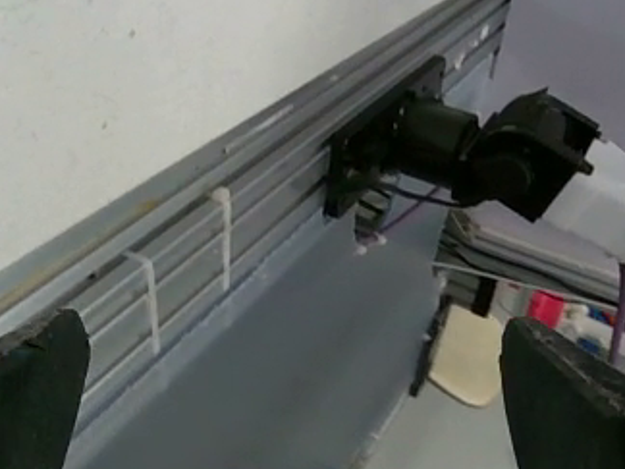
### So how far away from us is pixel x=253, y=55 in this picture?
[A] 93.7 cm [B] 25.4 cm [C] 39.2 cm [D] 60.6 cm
[C]

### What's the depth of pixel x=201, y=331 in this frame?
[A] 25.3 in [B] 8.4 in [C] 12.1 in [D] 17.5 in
[D]

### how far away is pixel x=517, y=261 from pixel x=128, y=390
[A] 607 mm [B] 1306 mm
[A]

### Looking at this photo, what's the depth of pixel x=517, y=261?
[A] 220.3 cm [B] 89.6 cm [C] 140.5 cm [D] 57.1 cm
[B]

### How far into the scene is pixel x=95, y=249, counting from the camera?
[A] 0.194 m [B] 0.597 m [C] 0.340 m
[C]

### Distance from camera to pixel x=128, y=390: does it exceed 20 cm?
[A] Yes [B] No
[A]

